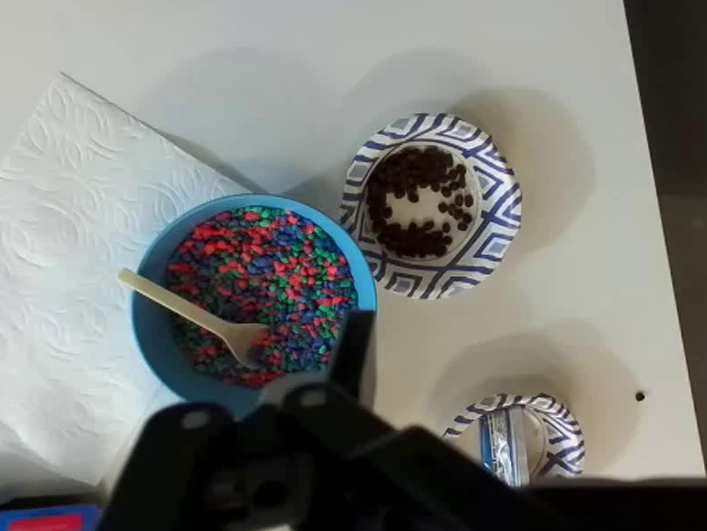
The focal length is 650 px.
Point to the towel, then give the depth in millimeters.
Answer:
(32, 285), 530 millimeters

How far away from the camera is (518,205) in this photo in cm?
52.1

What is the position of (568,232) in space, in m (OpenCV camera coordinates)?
(0.195, -0.030, 0.575)

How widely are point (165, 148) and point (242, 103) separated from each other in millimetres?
68

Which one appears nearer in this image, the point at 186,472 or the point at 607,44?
the point at 186,472

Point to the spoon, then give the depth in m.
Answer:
(184, 307), 0.487 m

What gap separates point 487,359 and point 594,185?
0.613 ft

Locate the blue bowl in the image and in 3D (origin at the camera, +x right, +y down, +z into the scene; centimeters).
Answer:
(164, 354), at (-13.9, 6.6, 50.3)

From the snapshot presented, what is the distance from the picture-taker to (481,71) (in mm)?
529

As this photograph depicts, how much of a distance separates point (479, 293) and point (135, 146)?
307 mm

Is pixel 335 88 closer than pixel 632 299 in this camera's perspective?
Yes

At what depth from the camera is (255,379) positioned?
0.531 metres

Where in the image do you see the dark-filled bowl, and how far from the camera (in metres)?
[495, 236], 0.537 metres

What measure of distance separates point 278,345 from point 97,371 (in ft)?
0.485

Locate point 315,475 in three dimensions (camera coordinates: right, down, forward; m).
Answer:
(-0.006, 0.036, 0.114)

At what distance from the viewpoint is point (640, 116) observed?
1.826 ft

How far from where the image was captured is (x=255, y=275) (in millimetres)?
513

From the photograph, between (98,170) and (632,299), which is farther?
(632,299)

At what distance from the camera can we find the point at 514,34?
525 mm

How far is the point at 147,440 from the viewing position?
10.7 cm

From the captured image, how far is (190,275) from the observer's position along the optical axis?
507 millimetres
